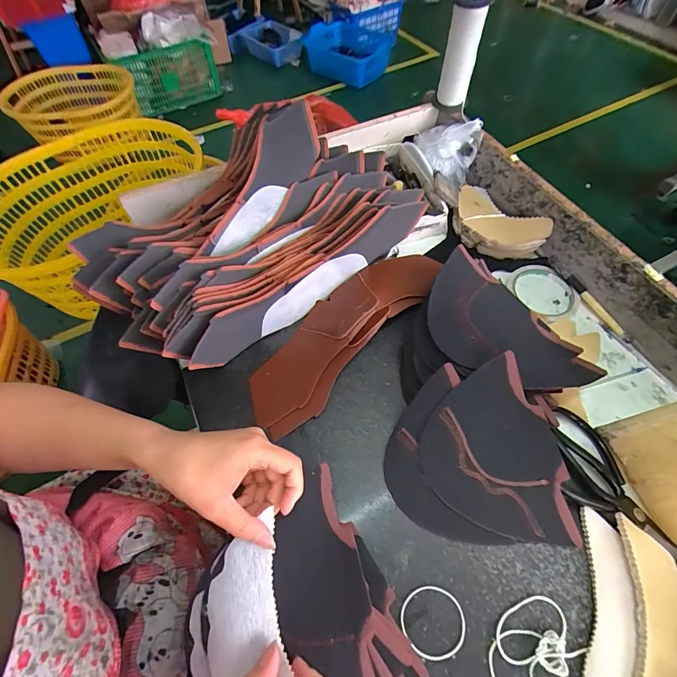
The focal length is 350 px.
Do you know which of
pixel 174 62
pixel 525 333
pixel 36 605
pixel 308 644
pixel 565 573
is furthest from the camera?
pixel 174 62

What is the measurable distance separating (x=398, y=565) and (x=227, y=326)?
0.293 m

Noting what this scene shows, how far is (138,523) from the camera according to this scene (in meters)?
0.348

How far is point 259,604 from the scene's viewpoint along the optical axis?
0.265 m

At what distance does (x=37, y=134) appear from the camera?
1.854 m

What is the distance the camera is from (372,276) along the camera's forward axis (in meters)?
0.460

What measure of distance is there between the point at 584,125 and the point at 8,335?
95.79 inches

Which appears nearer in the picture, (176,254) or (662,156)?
(176,254)

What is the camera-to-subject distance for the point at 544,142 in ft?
5.300

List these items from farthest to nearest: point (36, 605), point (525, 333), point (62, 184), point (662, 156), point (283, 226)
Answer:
point (662, 156) > point (62, 184) > point (283, 226) > point (525, 333) > point (36, 605)

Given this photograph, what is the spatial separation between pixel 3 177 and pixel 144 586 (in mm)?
1204

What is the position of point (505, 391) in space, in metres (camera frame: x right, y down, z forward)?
(0.172, 0.054, 0.361)

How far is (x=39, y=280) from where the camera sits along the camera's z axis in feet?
2.703

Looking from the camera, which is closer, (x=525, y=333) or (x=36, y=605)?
(x=36, y=605)

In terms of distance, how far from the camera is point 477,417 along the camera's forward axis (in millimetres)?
365

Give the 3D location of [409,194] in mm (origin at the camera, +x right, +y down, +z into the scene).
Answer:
(93, -187, 456)

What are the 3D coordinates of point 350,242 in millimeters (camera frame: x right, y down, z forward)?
(14, -113, 413)

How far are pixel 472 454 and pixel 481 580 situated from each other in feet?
0.356

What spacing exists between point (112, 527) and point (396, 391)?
1.039 feet

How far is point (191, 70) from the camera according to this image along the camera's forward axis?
2.053m

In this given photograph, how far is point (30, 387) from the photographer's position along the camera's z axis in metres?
0.328

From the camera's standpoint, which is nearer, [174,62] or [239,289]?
[239,289]

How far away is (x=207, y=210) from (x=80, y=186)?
92.8cm
